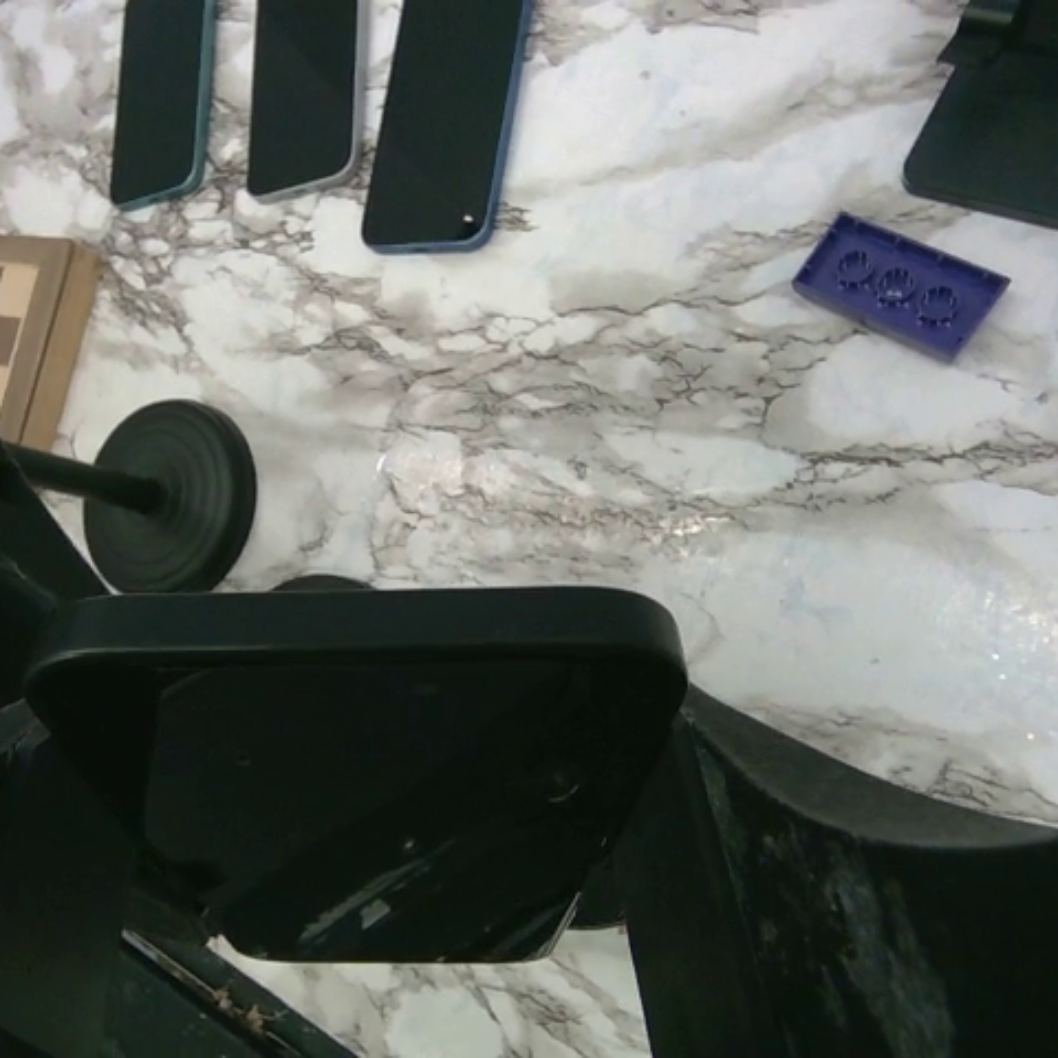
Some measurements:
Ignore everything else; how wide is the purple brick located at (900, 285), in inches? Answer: 1.4
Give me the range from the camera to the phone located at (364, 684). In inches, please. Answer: 3.5
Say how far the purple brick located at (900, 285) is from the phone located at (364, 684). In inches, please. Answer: 12.3
